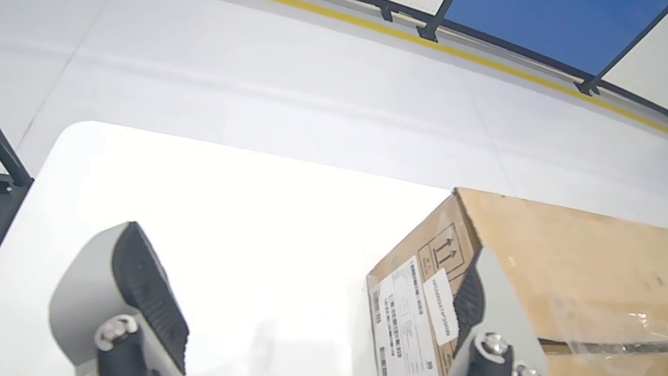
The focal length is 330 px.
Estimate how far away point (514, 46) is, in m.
2.279
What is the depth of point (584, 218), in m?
0.261
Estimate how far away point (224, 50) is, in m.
1.510
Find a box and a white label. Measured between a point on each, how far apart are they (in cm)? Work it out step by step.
Box: at (612, 262), depth ≈ 24.0 cm
White label: at (440, 300), depth ≈ 22.6 cm
Difference in the image plane ≈ 14.2 cm
Depth difference = 24.0 − 22.6 = 1.4 cm
Straight-line distance = √(difference in the image plane² + depth difference²) = √(14.2² + 1.4²) = 14.3 cm
